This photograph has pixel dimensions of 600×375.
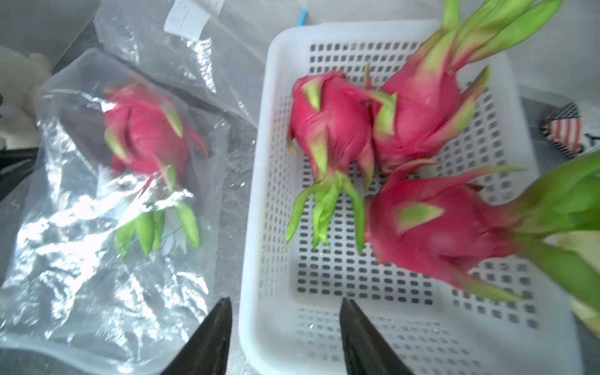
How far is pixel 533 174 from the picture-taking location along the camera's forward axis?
0.612 feet

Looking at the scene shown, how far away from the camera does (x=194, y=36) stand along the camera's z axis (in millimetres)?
296

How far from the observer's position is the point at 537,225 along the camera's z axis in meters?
0.142

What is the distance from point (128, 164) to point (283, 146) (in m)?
0.181

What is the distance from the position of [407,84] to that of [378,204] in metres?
0.118

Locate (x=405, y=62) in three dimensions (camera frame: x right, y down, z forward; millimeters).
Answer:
(141, -142, 254)

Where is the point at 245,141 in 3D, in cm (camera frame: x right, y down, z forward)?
(-7.2, -7.1, 34.4)

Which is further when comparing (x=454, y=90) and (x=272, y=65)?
(x=272, y=65)

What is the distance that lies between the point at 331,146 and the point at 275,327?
191mm

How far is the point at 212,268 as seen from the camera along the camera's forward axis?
0.298 m

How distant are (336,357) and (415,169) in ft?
0.660

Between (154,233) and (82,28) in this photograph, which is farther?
(82,28)

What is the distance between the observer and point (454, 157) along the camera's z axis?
0.249 meters

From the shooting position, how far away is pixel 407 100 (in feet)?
0.693

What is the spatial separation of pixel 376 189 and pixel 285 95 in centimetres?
17.5

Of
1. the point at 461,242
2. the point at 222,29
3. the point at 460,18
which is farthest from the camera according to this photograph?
the point at 222,29

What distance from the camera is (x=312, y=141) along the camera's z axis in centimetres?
23.0

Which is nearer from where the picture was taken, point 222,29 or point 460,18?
point 460,18

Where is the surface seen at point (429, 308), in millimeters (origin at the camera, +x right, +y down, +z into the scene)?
(176, 141, 263)

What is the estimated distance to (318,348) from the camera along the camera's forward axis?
0.682ft

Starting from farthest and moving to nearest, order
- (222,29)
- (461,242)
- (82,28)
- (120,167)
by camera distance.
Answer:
(82,28) > (222,29) > (120,167) > (461,242)

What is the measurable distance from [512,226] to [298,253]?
0.694ft

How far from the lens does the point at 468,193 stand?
7.35 inches
